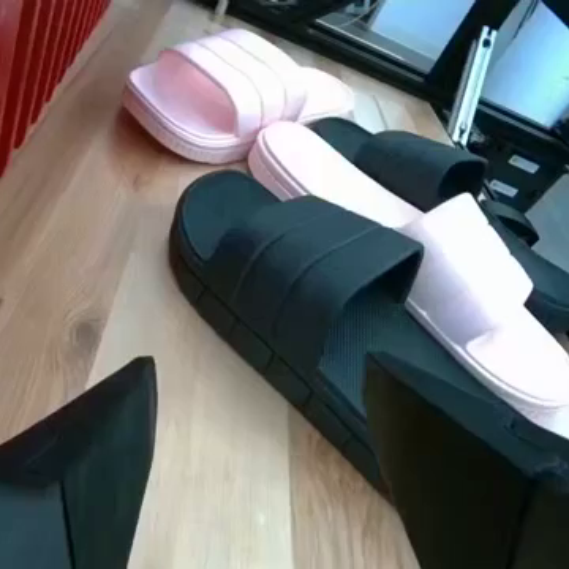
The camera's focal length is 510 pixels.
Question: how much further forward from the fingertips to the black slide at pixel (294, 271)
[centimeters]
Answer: 11.2 centimeters

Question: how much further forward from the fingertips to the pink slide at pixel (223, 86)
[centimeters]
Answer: 26.4 centimeters

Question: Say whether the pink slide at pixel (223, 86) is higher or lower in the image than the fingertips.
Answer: higher

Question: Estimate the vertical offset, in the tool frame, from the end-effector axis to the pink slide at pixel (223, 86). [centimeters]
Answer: up by 6.6 centimeters

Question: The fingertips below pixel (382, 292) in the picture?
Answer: yes

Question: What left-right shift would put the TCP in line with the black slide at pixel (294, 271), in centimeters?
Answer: right by 2.2 centimeters

